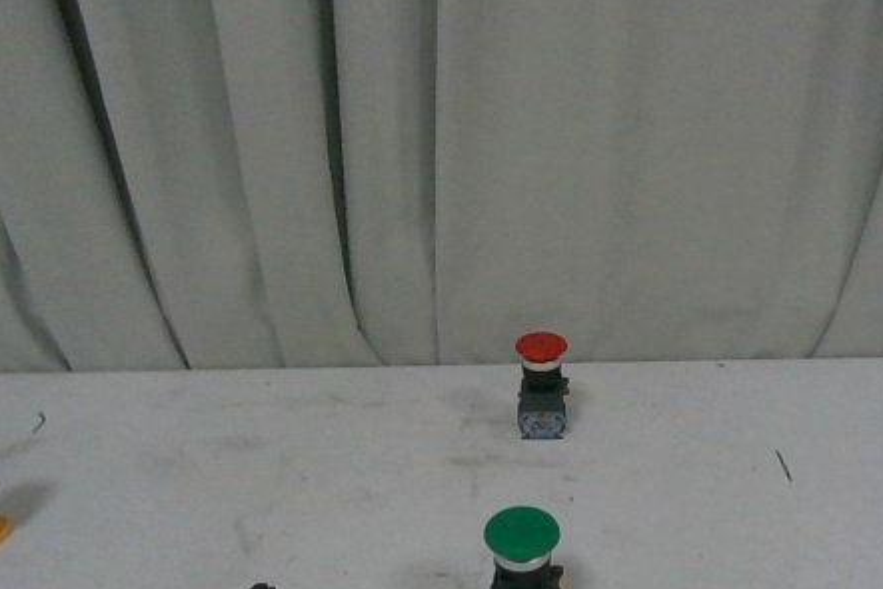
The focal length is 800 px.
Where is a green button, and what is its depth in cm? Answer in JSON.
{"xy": [520, 534], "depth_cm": 41.2}
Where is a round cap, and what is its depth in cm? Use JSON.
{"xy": [538, 348], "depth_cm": 57.9}
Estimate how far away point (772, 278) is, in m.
0.66
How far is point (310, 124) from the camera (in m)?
0.58
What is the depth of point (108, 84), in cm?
55.9
